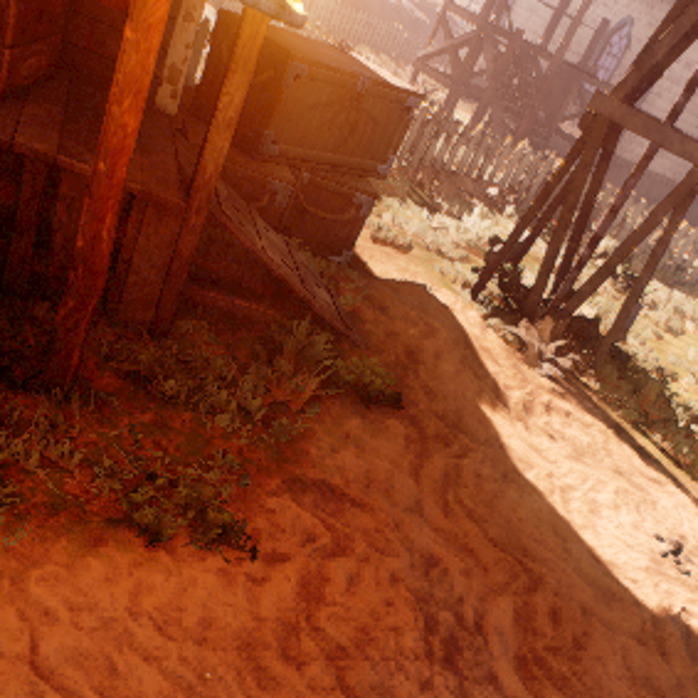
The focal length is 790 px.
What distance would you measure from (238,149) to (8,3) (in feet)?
8.83

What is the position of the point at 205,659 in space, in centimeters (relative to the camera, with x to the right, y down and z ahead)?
(-63, 137, 326)

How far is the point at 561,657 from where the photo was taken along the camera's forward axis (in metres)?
4.36

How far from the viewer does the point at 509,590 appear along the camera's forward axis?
473cm

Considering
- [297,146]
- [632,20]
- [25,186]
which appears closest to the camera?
[25,186]

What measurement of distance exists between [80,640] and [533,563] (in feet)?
10.3

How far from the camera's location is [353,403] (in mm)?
5913

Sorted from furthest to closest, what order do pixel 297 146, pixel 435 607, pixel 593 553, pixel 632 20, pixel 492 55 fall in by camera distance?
pixel 632 20 → pixel 492 55 → pixel 297 146 → pixel 593 553 → pixel 435 607

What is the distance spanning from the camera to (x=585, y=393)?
28.1 ft

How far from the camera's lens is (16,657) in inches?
113

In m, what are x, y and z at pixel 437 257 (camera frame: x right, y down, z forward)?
(1.14, -1.07, 10.80)

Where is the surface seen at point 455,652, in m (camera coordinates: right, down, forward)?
(0.57, 1.64, 4.03)

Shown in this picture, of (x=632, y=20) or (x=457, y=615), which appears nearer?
(x=457, y=615)

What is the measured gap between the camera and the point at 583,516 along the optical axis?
6.04 m

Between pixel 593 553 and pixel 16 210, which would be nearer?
pixel 16 210

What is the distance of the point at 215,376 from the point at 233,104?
1662 mm

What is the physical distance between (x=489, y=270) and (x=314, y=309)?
12.3ft

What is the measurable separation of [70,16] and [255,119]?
1.71m

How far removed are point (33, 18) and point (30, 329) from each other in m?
1.94

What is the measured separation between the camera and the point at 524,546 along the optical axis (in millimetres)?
5308

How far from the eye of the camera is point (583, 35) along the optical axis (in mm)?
26036

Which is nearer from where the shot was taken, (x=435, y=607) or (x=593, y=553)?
(x=435, y=607)

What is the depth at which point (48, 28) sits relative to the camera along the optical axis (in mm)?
5743
